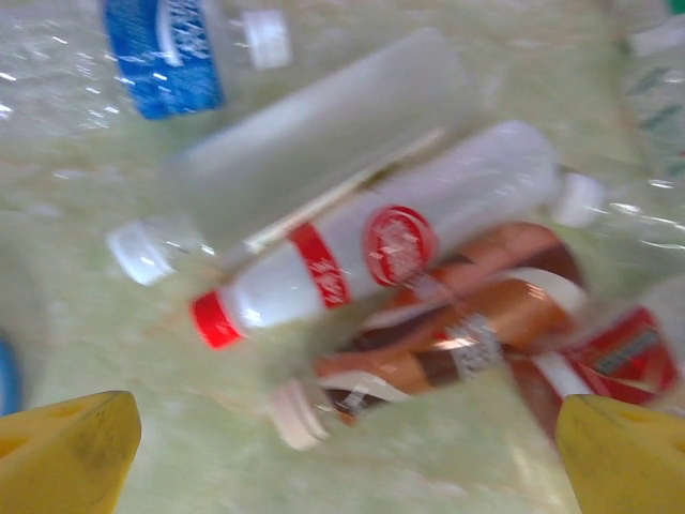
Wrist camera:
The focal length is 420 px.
Input: would the white bottle at <428, 230> be more than 2.7 inches across
Return JSON.
Output: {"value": false}
Input: how long the white bottle at <428, 230> is? Answer in inches. A rough figure will do. Return JSON.
Output: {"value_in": 8}
Input: Quick check: how far is the white bottle at <428, 230> from the brown-labelled bottle at <471, 337>? Answer in inches. A rough figure will do. Return JSON.
Output: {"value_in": 2}
